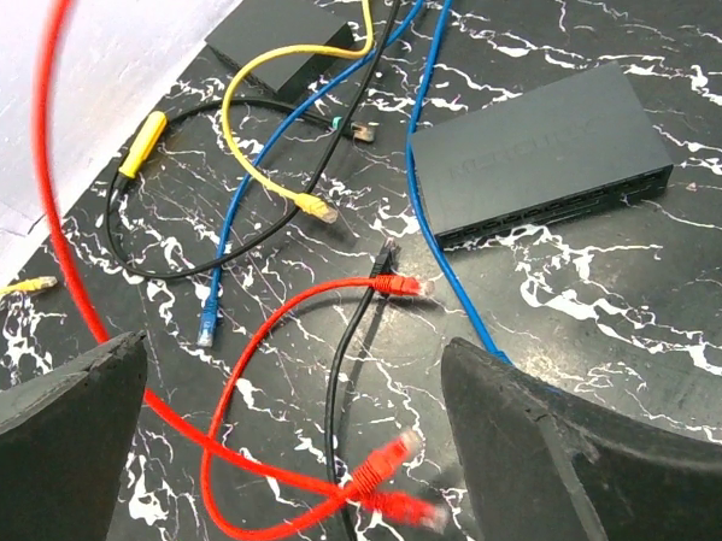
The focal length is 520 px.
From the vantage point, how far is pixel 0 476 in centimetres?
7.1

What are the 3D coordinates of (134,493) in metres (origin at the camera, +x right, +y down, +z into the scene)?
(-0.188, 0.185, 0.408)

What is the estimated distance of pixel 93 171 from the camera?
60.4 centimetres

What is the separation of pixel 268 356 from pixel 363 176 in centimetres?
17.8

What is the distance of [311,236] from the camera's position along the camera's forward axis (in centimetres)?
45.9

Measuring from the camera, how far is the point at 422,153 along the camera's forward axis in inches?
16.77

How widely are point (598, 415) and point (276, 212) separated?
0.415m

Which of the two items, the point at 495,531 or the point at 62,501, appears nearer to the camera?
the point at 62,501

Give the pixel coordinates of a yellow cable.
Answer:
(315,211)

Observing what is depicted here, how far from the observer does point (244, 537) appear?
36.4 cm

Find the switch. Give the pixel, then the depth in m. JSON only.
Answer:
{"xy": [539, 151], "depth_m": 0.394}

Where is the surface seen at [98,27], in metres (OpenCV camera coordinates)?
(-0.290, -0.270, 0.548)

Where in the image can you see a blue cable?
[211,319]

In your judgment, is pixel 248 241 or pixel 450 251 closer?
pixel 450 251

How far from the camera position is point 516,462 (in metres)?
0.102

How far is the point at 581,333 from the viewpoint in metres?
0.357

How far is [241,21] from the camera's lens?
58.5 centimetres

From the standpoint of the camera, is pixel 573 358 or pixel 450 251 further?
pixel 450 251

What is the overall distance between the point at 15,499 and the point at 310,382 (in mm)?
331

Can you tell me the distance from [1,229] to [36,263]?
59 mm
